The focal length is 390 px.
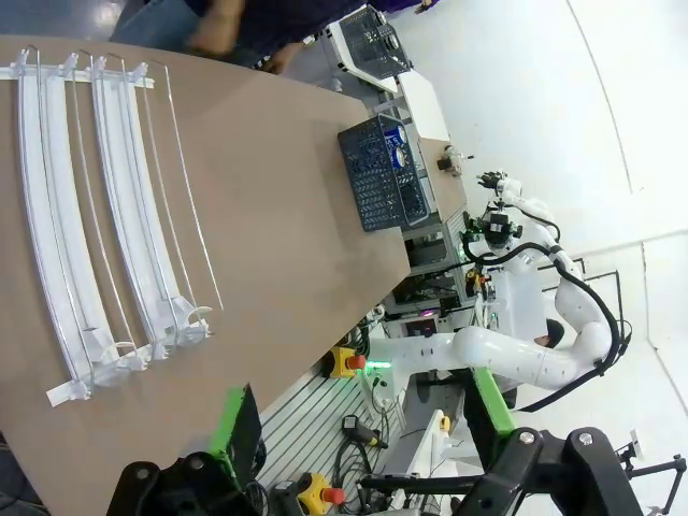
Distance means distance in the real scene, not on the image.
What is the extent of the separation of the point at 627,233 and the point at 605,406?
1854 millimetres

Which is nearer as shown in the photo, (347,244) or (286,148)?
(286,148)

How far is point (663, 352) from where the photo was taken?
3192 millimetres

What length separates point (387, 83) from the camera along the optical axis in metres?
1.52

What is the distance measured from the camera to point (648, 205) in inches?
128.13

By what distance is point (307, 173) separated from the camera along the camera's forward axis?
0.83 meters

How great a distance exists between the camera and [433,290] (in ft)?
10.17

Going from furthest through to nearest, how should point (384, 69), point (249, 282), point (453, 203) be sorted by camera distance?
point (453, 203) > point (384, 69) > point (249, 282)

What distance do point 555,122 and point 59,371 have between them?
4.54m

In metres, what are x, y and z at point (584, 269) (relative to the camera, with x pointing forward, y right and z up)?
(3.776, 2.572, 0.098)

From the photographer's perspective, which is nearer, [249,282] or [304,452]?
[249,282]

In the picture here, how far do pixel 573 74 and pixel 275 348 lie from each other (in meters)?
4.43

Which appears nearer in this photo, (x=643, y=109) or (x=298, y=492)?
(x=298, y=492)

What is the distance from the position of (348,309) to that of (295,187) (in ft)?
0.99

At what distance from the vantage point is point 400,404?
4.497ft

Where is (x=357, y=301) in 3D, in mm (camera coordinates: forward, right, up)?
(931, 14, -56)

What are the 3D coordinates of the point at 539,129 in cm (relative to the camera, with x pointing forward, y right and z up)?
(372.8, 206.3, 163.6)

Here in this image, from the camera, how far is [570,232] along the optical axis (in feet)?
12.46

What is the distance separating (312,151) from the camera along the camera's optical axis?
862 mm

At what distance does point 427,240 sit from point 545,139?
81.64 inches

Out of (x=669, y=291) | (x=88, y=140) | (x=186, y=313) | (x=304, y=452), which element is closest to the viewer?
(x=88, y=140)

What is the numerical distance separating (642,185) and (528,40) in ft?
6.74

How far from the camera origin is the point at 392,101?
2.55 m
